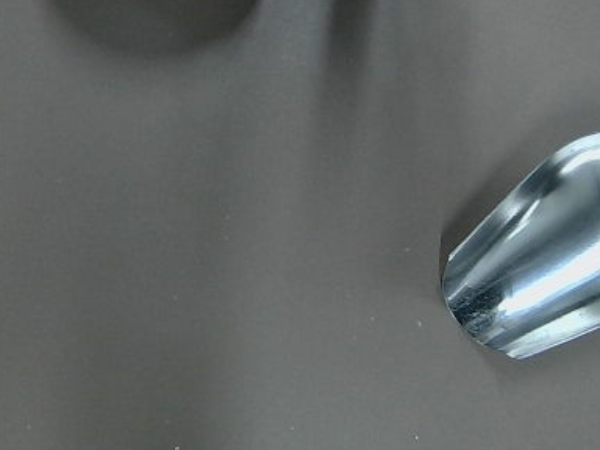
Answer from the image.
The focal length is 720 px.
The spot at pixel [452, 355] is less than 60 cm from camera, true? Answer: yes
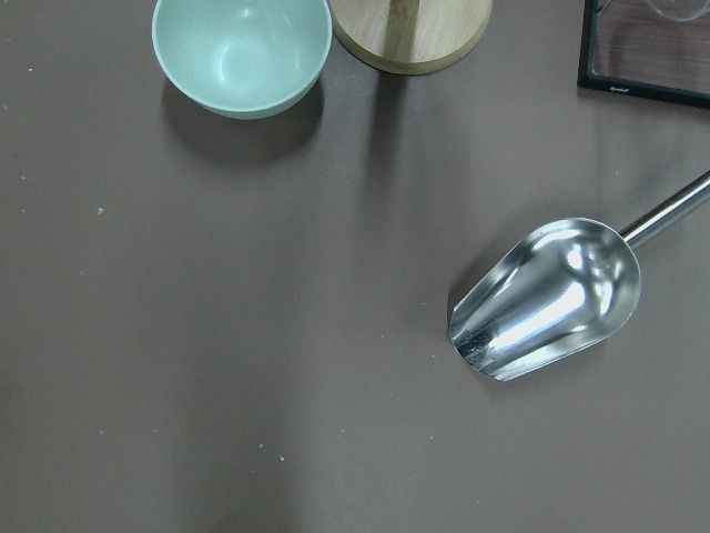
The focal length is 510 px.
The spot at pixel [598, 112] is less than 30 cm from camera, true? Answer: no
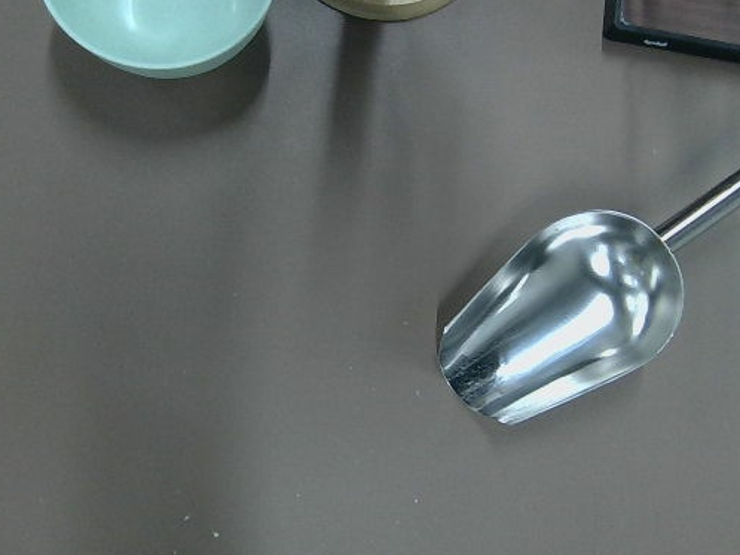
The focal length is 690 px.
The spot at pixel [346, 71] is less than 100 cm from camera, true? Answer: yes
